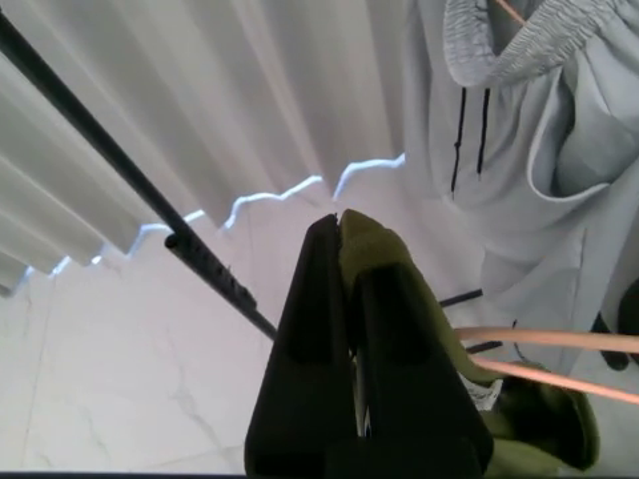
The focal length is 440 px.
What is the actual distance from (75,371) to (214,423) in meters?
0.552

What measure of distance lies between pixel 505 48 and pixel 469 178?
0.194 m

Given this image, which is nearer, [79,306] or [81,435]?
[81,435]

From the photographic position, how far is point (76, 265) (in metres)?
1.639

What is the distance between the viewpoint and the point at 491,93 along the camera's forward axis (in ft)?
1.506

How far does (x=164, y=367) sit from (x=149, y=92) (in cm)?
81.2

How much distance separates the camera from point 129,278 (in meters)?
1.543

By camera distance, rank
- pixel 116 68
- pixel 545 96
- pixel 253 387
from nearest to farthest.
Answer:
pixel 545 96, pixel 116 68, pixel 253 387

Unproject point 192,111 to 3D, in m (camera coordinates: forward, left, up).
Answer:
(1.208, 0.358, 0.362)

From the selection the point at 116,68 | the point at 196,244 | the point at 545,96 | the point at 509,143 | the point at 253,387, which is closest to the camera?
the point at 545,96

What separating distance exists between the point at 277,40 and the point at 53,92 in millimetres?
779

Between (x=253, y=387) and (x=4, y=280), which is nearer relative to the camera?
(x=253, y=387)

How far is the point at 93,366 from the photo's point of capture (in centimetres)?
137.9

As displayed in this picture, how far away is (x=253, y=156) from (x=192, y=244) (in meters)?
0.836

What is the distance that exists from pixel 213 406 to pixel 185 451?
0.137 m

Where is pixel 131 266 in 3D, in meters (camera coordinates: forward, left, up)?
(1.572, 0.695, -0.102)

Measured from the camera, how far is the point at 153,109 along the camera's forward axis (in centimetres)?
114.9

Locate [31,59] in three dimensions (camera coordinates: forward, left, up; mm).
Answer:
(357, 245, 154)

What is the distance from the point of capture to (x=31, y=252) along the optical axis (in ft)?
4.981

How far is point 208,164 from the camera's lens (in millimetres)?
1387

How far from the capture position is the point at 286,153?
142.8 cm

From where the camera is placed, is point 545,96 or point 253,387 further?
point 253,387

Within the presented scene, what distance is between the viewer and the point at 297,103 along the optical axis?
48.14 inches
